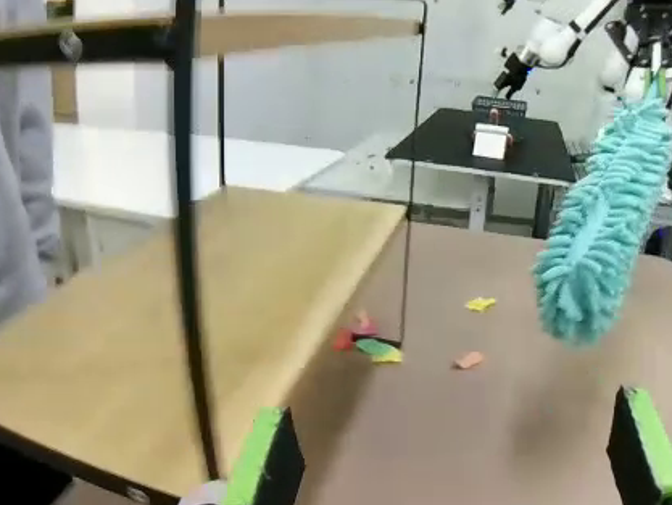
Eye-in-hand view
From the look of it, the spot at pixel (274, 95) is 2.881 m from the camera.
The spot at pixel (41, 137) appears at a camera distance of 0.741 m.
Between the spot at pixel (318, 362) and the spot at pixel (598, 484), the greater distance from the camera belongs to the spot at pixel (598, 484).
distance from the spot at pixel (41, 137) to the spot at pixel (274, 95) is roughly 2.234 m
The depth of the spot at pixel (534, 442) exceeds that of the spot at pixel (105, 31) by 0.321 m.
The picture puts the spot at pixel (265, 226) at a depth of 0.490 m.
